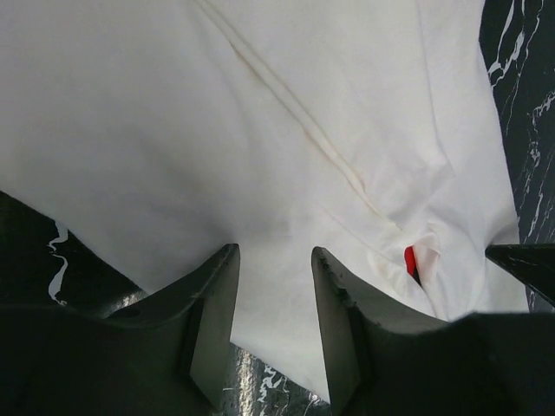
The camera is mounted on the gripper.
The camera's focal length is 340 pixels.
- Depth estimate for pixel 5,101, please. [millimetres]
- 98mm.
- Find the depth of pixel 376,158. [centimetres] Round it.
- 18cm.
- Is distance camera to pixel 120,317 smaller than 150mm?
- Yes.
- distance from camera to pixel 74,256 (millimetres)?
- 120mm.
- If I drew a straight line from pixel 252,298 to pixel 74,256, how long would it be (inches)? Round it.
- 3in.
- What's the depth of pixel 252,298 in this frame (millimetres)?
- 167mm.
